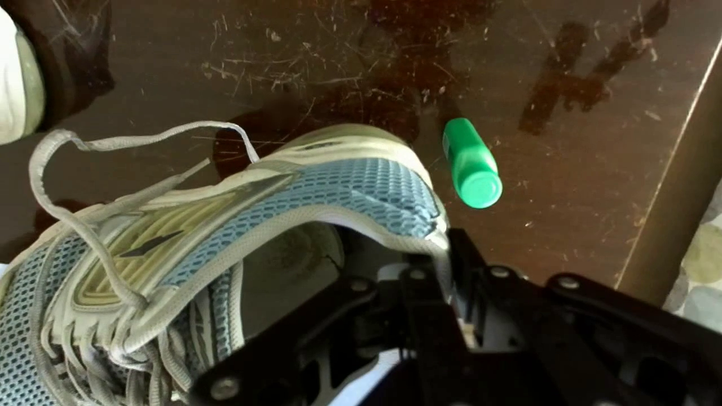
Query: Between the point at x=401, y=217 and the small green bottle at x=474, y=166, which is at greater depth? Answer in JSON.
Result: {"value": "small green bottle at x=474, y=166"}
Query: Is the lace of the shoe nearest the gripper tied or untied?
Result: Untied
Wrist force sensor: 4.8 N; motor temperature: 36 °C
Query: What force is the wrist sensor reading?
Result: The wrist force sensor reads 4.8 N.
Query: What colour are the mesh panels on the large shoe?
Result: Light blue
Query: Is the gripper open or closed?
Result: Mostly closed
